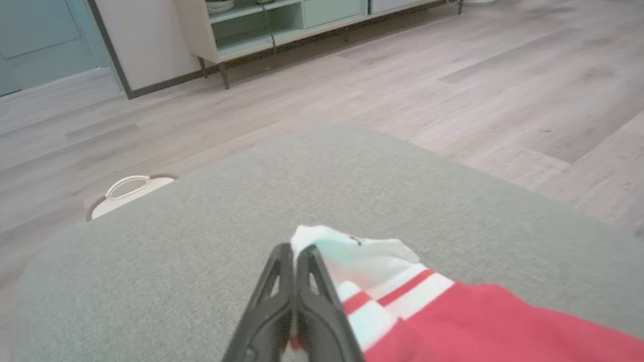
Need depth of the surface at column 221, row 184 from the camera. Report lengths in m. 0.40 metres
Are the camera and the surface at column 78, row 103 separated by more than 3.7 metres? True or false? false
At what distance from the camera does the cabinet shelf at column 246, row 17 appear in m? 1.92 metres
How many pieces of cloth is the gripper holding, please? The gripper is holding one piece of cloth.
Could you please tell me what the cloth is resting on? The cloth is resting on a grey surface with a rounded edge.
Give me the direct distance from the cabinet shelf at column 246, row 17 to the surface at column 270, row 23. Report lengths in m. 0.14 metres
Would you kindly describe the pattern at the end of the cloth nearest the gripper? Red and white stripes
